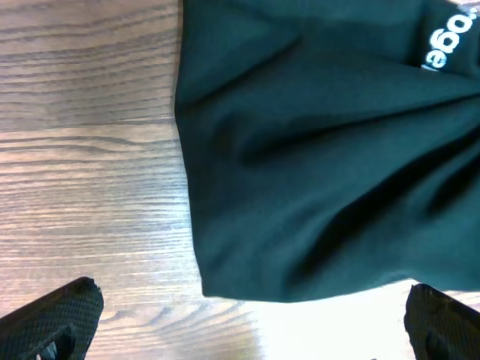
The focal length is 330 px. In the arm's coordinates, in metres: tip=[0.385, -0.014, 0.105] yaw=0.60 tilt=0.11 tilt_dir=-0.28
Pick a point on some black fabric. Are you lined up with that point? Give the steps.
Black fabric: pixel (380, 168)
Going straight down, the gripper lands at: (240, 141)
Offset right in the image ≈ 0.086 m
Offset up in the image ≈ -0.018 m
Image right, in the arm's axes = (cos(yaw), sin(yaw)) = (cos(0.60), sin(0.60)) = (0.825, 0.565)
Image up, in the arm's axes = (-sin(yaw), cos(yaw)) = (-0.565, 0.825)
Move = offset right * image right + offset up * image up = 0.086 * (0.825, 0.565) + (-0.018) * (-0.565, 0.825) = (0.081, 0.034) m
Target = tip + move = (0.385, -0.014) + (0.081, 0.034) = (0.466, 0.020) m
Distance to move = sqrt(0.081^2 + 0.034^2) = 0.088 m
Lined up (within 0.02 m)? 0.088 >= 0.02, so no
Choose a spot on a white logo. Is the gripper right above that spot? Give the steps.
White logo: pixel (445, 38)
Going straight down, the gripper lands at: (240, 141)
Offset right in the image ≈ 0.107 m
Offset up in the image ≈ 0.057 m
Image right, in the arm's axes = (cos(yaw), sin(yaw)) = (cos(0.60), sin(0.60)) = (0.825, 0.565)
Image up, in the arm's axes = (-sin(yaw), cos(yaw)) = (-0.565, 0.825)
Move = offset right * image right + offset up * image up = 0.107 * (0.825, 0.565) + 0.057 * (-0.565, 0.825) = (0.056, 0.107) m
Target = tip + move = (0.385, -0.014) + (0.056, 0.107) = (0.441, 0.093) m
Distance to move = sqrt(0.056^2 + 0.107^2) = 0.121 m
Lined up (within 0.02 m)? 0.121 >= 0.02, so no
